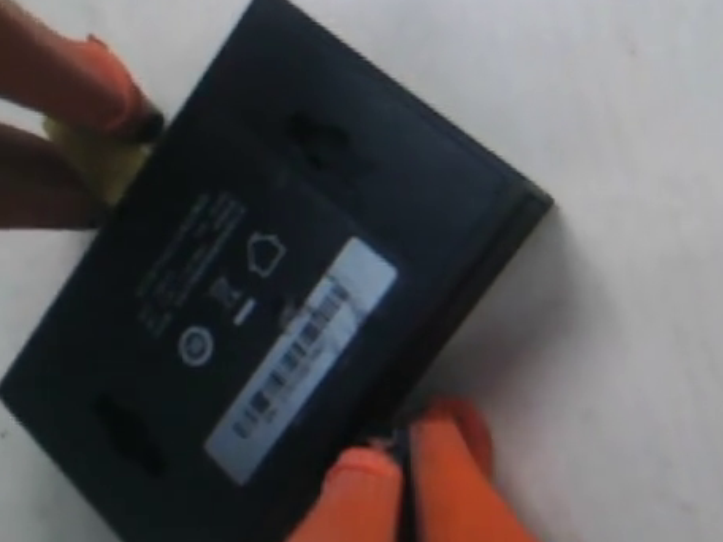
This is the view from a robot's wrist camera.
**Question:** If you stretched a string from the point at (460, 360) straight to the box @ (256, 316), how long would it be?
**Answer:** 0.038 m.

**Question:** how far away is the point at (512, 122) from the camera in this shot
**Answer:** 0.131 m.

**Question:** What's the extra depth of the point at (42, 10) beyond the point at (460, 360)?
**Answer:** 0.036 m.

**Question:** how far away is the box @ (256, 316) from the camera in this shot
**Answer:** 0.117 m.

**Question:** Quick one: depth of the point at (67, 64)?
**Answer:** 0.122 m.

